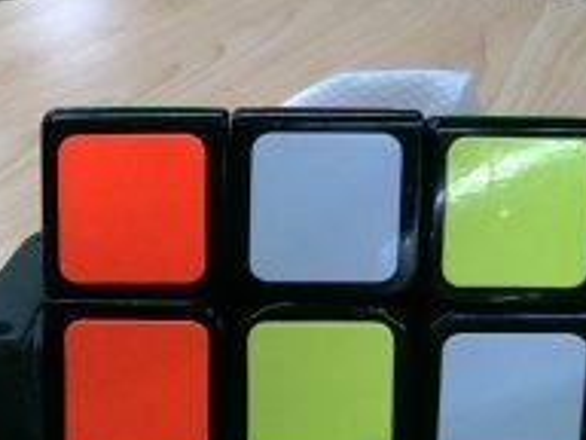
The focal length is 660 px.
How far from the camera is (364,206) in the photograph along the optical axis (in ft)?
0.24

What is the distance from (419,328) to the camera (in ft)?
0.25

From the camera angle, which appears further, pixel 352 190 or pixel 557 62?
pixel 557 62

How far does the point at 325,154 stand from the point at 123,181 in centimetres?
2.2

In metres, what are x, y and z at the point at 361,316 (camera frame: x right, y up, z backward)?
(0.007, -0.011, -0.074)

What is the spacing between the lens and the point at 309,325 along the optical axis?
74 millimetres

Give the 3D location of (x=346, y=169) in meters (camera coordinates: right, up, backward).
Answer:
(0.006, 0.005, -0.074)

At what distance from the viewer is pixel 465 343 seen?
7.5 centimetres

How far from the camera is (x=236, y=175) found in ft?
0.24

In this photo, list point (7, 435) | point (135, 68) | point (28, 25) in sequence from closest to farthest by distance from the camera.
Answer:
point (7, 435) < point (135, 68) < point (28, 25)

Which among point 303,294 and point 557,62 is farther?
point 557,62

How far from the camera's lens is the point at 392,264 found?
7.4 cm

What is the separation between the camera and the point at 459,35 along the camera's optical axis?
1.301 feet

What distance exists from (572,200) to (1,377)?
6.7cm

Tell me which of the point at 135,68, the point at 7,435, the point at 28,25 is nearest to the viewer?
the point at 7,435

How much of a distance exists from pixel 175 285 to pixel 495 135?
0.129 ft

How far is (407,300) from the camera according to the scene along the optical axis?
75 millimetres

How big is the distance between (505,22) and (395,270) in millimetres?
379

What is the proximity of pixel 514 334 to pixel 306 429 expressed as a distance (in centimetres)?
2.5

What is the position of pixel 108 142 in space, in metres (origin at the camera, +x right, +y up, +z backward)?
(-0.020, 0.009, -0.071)

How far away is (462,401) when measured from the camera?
0.08 meters

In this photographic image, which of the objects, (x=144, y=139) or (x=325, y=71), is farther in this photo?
(x=325, y=71)
